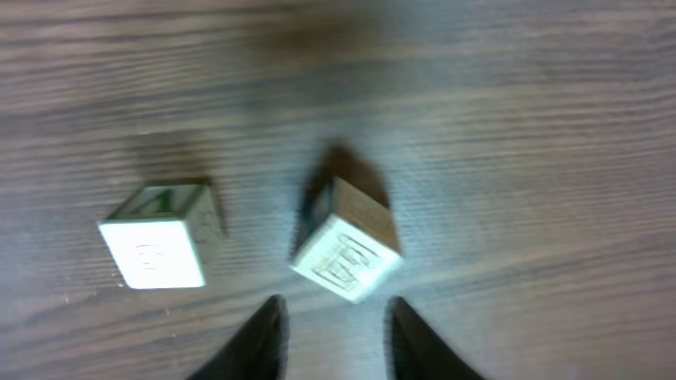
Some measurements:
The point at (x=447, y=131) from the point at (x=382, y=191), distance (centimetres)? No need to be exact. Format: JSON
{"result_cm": 3}
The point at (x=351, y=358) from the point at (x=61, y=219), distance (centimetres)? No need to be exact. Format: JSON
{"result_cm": 16}
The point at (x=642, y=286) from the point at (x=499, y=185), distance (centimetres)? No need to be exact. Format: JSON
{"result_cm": 10}
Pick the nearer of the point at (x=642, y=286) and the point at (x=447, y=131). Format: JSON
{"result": "point at (x=447, y=131)"}
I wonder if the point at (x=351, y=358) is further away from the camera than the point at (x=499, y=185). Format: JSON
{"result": true}
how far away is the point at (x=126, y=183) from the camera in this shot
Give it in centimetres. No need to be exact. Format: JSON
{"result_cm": 14}
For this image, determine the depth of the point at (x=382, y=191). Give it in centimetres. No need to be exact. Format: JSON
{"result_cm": 14}
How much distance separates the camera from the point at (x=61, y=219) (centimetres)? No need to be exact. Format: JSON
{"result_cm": 15}
